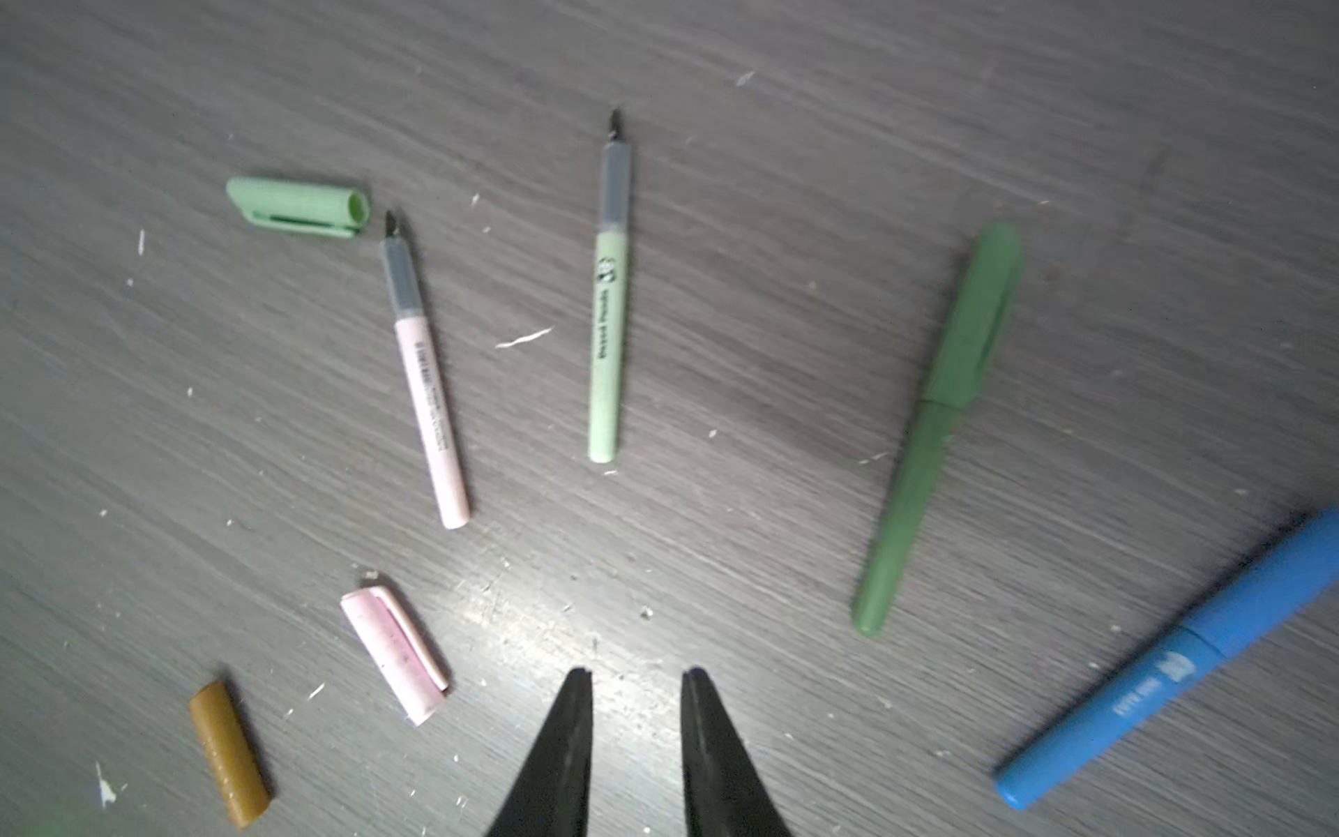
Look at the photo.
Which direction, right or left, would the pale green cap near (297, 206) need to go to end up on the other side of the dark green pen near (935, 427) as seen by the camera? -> Right
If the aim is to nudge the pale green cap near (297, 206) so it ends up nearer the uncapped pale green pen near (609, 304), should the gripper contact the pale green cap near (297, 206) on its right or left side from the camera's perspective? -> Left
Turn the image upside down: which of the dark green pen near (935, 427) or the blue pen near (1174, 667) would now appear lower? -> The dark green pen
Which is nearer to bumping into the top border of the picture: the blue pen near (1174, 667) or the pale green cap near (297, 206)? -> The pale green cap
